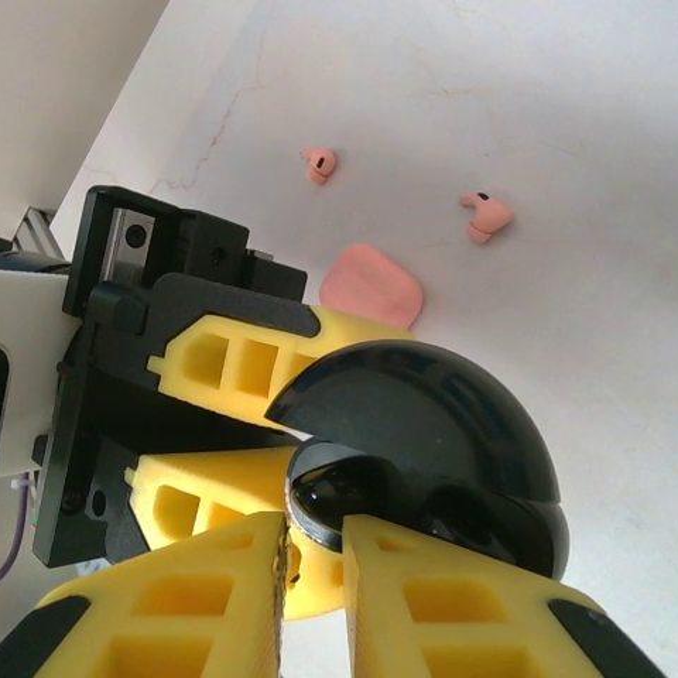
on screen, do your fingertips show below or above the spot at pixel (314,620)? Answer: Above
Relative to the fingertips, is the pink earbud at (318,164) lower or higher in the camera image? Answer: Higher
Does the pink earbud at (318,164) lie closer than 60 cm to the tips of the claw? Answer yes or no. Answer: Yes
